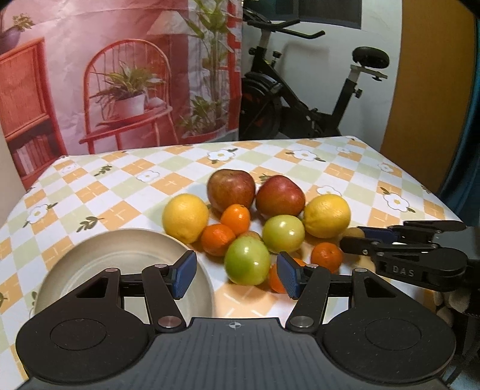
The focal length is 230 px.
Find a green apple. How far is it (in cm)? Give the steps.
Position in the image: (247, 257)
Opposite edges: (247, 236), (247, 285)
Span in the image = 285 - 236 = 49 px
Physical span ≈ 4.7 cm
Distance from the camera = focal length × physical span / span in the image = 230 × 4.7 / 49 = 22.1 cm
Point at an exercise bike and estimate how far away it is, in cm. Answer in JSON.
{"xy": [264, 118], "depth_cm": 135.7}
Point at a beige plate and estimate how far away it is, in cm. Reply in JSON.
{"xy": [127, 249], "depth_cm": 23.9}
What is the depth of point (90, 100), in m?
0.634
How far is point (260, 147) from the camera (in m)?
0.494
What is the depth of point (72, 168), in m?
0.429
